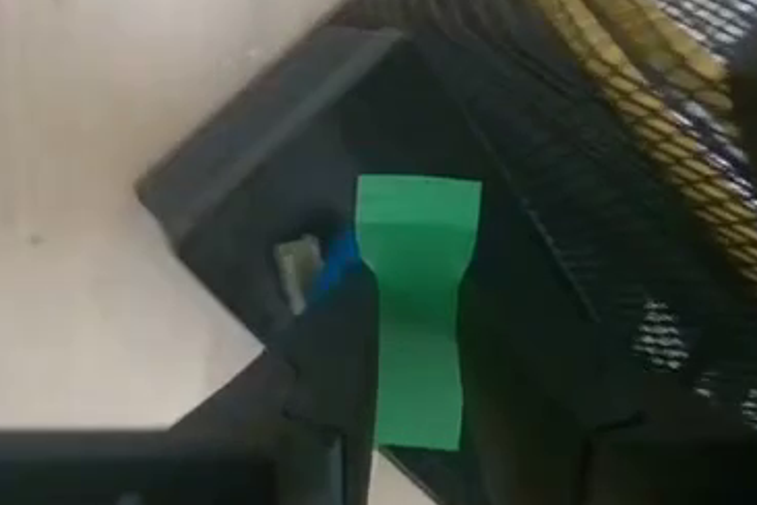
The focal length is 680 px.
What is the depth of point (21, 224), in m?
0.128
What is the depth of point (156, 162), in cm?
13.6
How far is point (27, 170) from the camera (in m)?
0.127
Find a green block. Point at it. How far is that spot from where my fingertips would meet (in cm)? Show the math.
Where the fingertips would meet: at (408, 310), depth ≈ 10.9 cm
Green block: at (416, 210), depth ≈ 9.7 cm
Forward = object depth - fingertip depth = 9.7 - 10.9 = -1.2 cm
Right of the fingertips ≈ 0.0 cm
Down from the fingertips ≈ -1.6 cm
Total distance = √(forward² + right² + down²) = √((-1.2)² + 0.0² + (-1.6)²) = 2.0 cm
